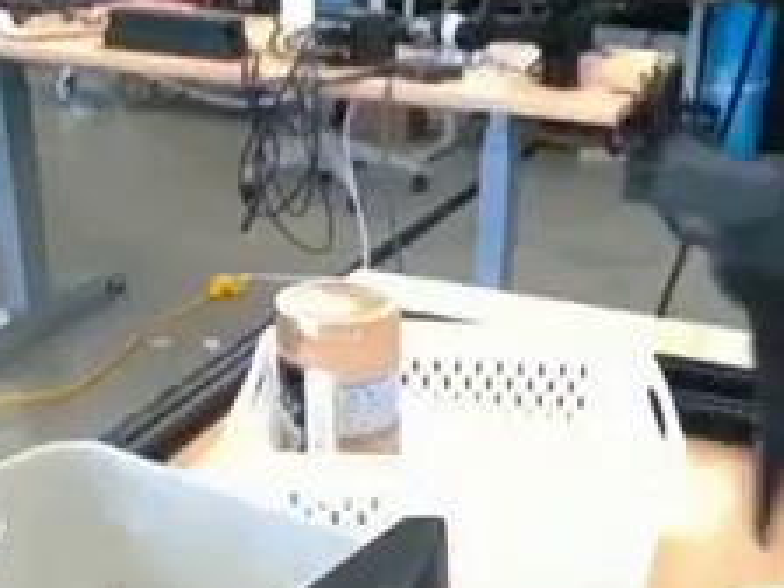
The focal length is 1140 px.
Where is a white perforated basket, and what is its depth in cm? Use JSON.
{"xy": [575, 523], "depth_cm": 47.9}
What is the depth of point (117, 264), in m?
3.322
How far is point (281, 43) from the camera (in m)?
2.157
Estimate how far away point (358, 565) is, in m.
0.094
